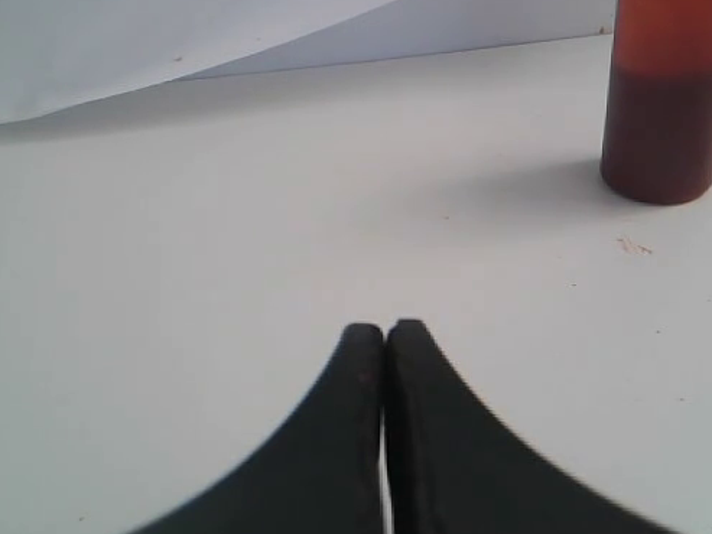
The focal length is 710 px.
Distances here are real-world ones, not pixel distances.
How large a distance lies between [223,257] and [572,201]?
225 millimetres

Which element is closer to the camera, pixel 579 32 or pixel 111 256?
pixel 111 256

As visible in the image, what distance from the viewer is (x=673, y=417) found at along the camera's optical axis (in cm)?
31.7

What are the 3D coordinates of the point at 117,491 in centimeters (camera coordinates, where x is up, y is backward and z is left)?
(-9.6, -32.2, 10.3)

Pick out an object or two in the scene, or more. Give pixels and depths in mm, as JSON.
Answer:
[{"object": "bottle", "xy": [676, 71], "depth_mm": 393}]

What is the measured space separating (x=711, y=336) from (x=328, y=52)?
44.3cm

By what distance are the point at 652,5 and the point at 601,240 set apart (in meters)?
0.14

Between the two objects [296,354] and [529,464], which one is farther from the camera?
[296,354]

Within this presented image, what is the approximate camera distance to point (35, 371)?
385 mm

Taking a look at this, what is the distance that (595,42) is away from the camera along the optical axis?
647 millimetres

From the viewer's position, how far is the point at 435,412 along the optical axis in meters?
0.09

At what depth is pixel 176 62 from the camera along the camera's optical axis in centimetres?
61.9

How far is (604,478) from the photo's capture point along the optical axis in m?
0.30

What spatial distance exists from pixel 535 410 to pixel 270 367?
0.432 feet

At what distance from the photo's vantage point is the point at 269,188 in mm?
504

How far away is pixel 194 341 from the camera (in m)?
0.39

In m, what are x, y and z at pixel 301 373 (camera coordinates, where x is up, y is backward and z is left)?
(-0.053, -0.362, 0.027)

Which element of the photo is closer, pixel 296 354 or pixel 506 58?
pixel 296 354
